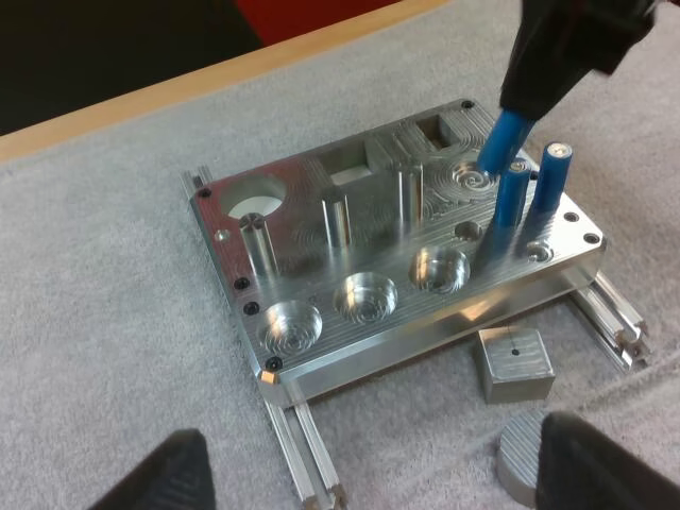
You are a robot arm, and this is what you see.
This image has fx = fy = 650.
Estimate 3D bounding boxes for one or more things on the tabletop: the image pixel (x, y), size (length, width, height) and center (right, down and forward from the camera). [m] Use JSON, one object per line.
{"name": "silver metal cube", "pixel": [513, 363], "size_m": [0.042, 0.040, 0.029], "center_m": [0.110, 0.073, 0.417]}

